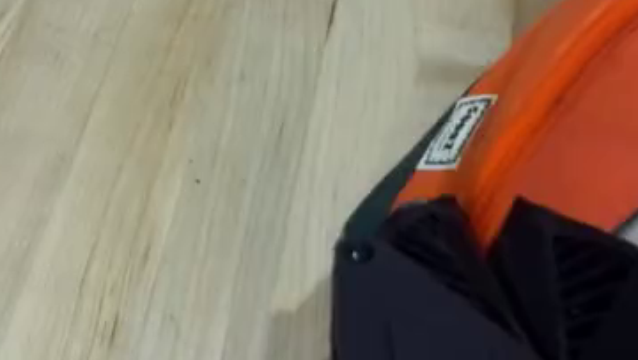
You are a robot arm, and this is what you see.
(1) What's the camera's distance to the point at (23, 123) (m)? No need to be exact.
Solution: Close to 0.27 metres.
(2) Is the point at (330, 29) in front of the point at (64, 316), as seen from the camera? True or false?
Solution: false
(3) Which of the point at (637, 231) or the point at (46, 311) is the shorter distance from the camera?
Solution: The point at (46, 311) is in front.
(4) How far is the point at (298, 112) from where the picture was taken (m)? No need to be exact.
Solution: Its depth is about 0.29 metres.
